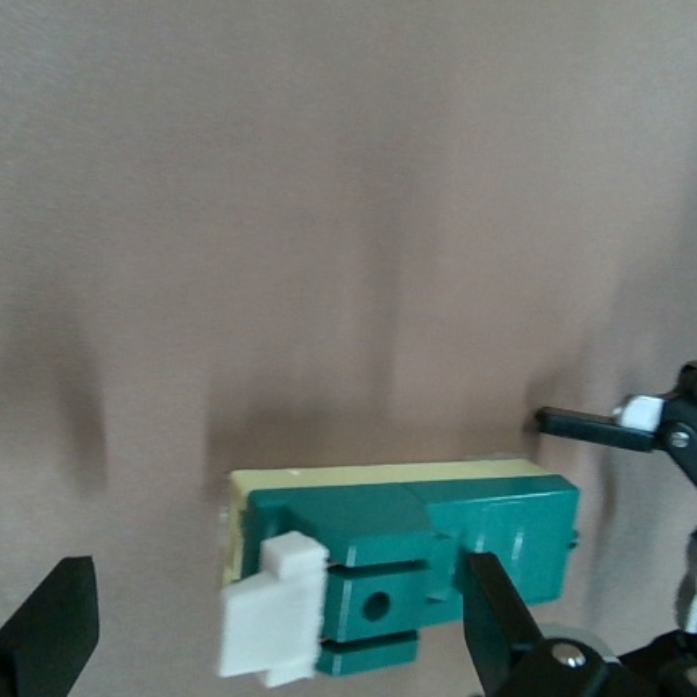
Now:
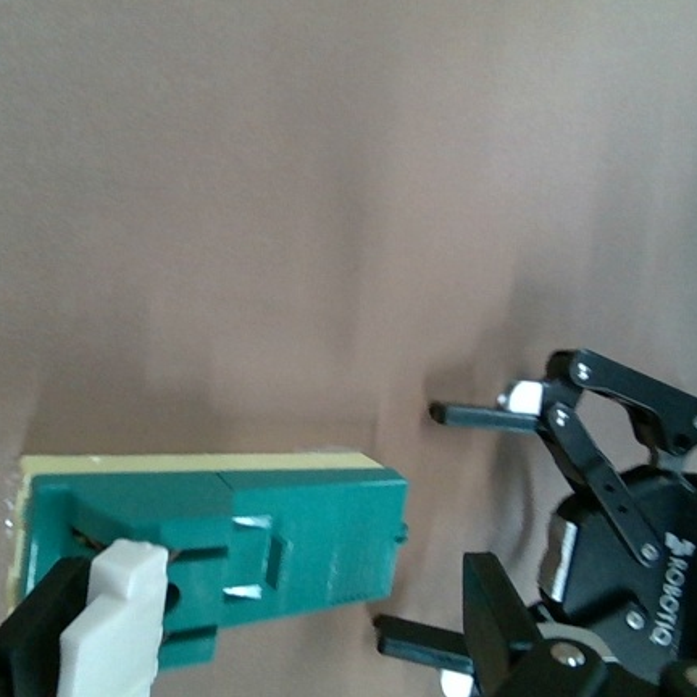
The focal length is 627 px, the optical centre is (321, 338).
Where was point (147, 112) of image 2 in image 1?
[335, 149]
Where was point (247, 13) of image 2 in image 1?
[422, 44]
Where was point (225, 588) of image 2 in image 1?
[425, 594]
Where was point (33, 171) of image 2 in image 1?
[239, 215]
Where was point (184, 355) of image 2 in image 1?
[367, 374]
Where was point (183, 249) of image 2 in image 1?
[366, 275]
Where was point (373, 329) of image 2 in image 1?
[536, 339]
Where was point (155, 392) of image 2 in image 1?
[342, 409]
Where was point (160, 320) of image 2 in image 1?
[346, 342]
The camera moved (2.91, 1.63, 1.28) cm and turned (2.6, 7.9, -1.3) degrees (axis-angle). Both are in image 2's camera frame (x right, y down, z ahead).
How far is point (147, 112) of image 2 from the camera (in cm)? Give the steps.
In image 1: (335, 149)
Lens distortion: small
With the camera's turn undone = (335, 149) rotated by (-2.6, -7.9, 1.3) degrees = (253, 178)
Shift in x = 253 - 147 = 106 px
Pixels from centre = 253 - 321 = -68 px
Depth = (focal length * move right - pixels from centre * move ahead) / shift = (627 * 2.91 - (-68) * 1.28) / 106 = (1824.57 - (-87.04)) / 106 = 1911.61 / 106 = 18.0 cm
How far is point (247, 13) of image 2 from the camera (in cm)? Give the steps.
In image 1: (422, 44)
Lens distortion: small
With the camera's turn undone = (422, 44) rotated by (-2.6, -7.9, 1.3) degrees = (340, 83)
Shift in x = 340 - 247 = 93 px
Pixels from centre = 340 - 321 = 19 px
Depth = (focal length * move right - pixels from centre * move ahead) / shift = (627 * 2.91 - 19 * 1.28) / 93 = (1824.57 - 24.32) / 93 = 1800.25 / 93 = 19.4 cm
